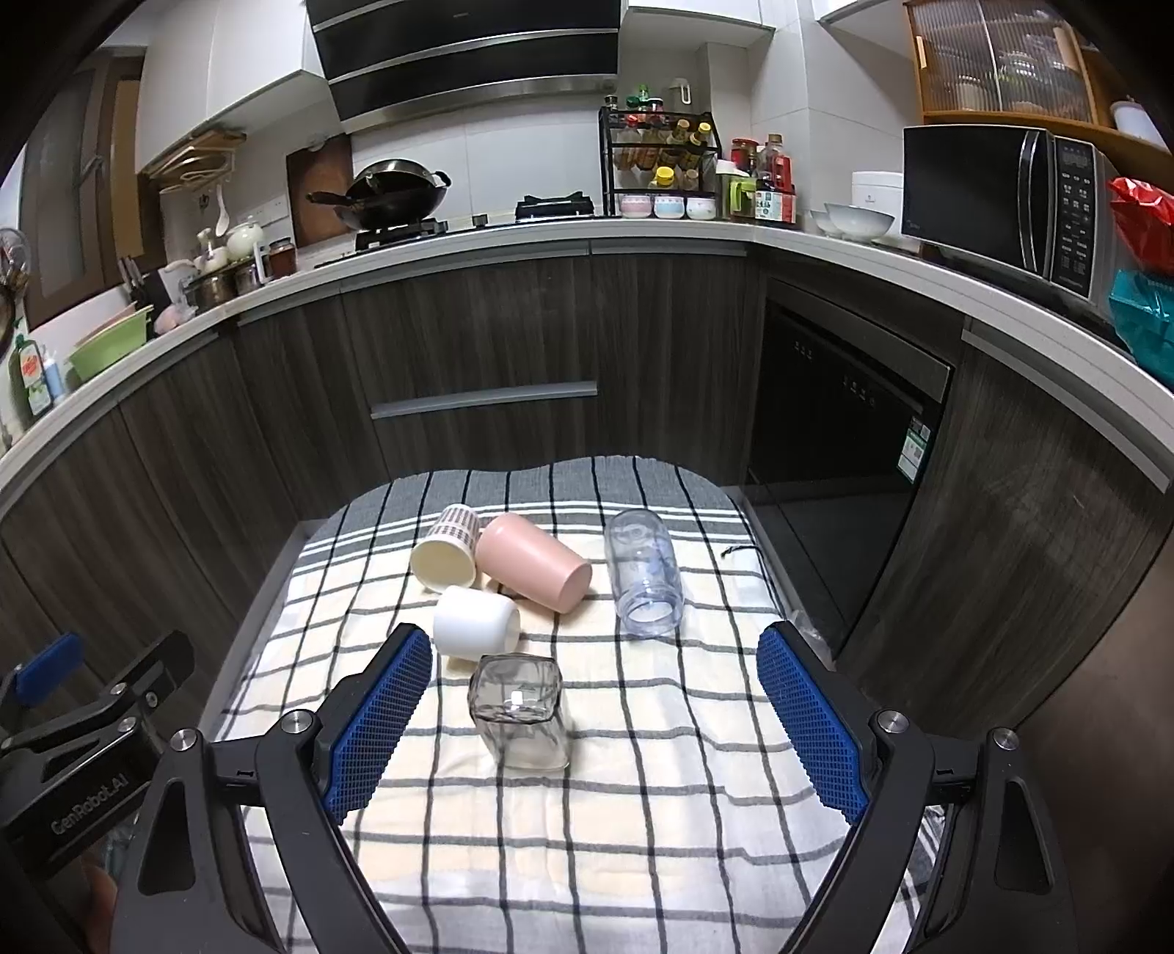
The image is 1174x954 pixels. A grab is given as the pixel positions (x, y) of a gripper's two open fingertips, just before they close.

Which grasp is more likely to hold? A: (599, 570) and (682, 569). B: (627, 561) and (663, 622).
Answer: A

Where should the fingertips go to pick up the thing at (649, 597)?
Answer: [[598, 575], [684, 567]]

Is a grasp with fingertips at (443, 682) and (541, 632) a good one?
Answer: No

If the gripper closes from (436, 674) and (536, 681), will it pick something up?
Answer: No

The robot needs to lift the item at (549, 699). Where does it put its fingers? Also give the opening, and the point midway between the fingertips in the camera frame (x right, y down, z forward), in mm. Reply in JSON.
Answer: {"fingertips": [[464, 702], [580, 706]], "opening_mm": 86, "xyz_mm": [-52, 143, 300]}

